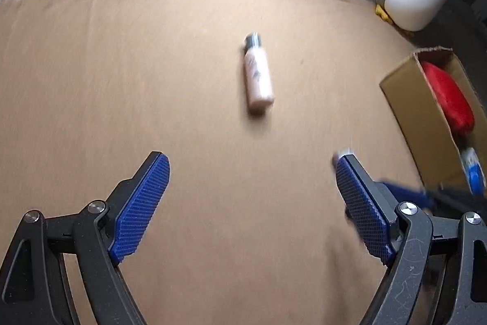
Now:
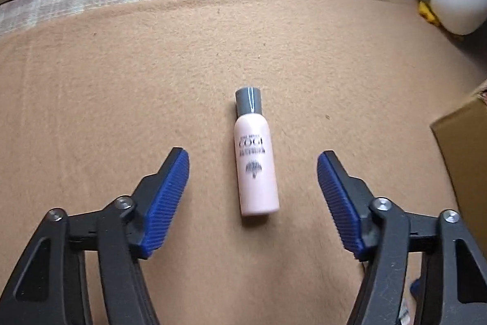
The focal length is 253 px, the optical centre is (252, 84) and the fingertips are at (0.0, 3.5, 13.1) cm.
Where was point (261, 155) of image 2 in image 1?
[263, 70]
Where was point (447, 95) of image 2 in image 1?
[392, 64]
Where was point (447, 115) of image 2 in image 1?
[390, 73]
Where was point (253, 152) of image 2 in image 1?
[257, 67]
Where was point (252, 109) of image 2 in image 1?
[256, 45]
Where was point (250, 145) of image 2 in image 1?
[256, 63]
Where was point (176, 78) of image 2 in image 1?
[205, 29]
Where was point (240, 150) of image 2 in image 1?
[249, 67]
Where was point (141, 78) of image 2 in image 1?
[181, 26]
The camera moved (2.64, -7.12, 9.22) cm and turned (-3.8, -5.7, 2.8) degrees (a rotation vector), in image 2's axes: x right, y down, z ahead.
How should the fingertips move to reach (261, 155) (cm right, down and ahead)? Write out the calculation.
Same point in image 1: (263, 70)
Lens distortion: small
Corrected for the turn = (263, 70) rotated by (3.8, 5.7, -2.8) degrees = (287, 52)
Parallax in y = 52 - 155 = -103 px
Pixels from centre = 52 - 84 = -32 px
Depth = (focal length * move down - pixels from centre * move ahead) / parallax = (253 * (-7.12) - (-32) * 9.22) / (-103) = (-1801.36 - (-295.04)) / (-103) = -1506.32 / (-103) = 14.6 cm
Right of the camera = (x - centre x) * depth / focal length = (261 - 252) * 14.6 / 253 = 0.5 cm
Down from the camera = (y - centre y) * depth / focal length = (155 - 84) * 14.6 / 253 = 4.1 cm
Offset = (right, down, depth) - fingertips = (0.5, 4.1, 14.6) - (0.0, 3.5, 13.1) = (0.5, 0.6, 1.5) cm
Between the fingers? maybe
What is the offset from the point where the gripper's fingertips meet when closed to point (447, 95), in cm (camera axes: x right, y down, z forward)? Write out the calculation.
Same point in image 1: (392, 64)
Lens distortion: too large to triangulate
Estimated depth ≈ 23.3 cm
Right of the camera ≈ 23.0 cm
Down from the camera ≈ 1.2 cm
Offset = (right, down, depth) - fingertips = (23.0, 1.2, 23.3) - (0.0, 3.5, 13.1) = (23.0, -2.3, 10.2) cm
Between the fingers? no
